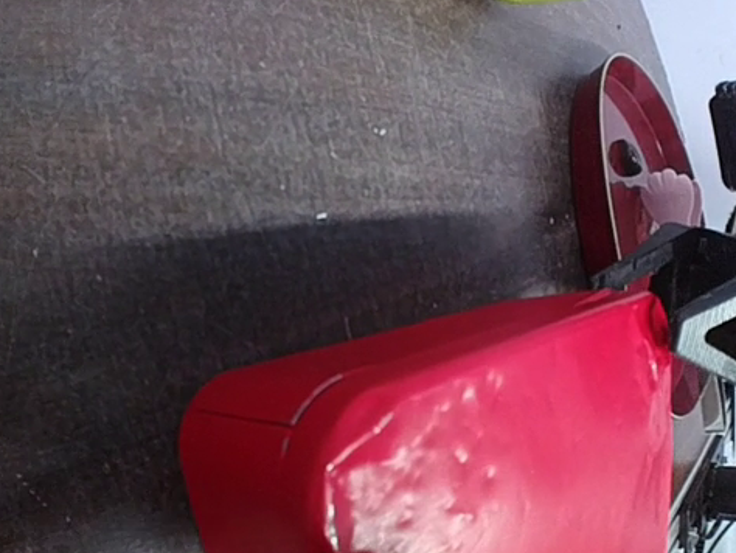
distance from camera to pixel <576, 528>	0.132 metres
nearest to cam (pixel <407, 483>|pixel <587, 522>)	Pixel <407, 483>
pixel <472, 491> depth (from camera)	0.104 metres
